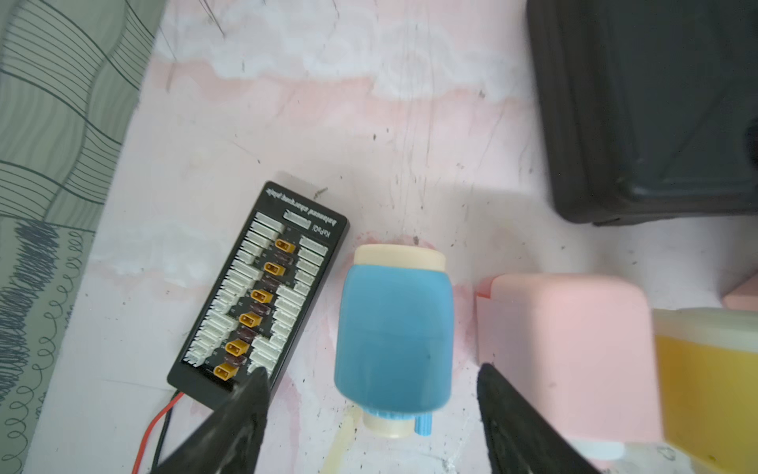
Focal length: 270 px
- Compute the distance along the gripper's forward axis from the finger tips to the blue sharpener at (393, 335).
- approximately 0.7 in
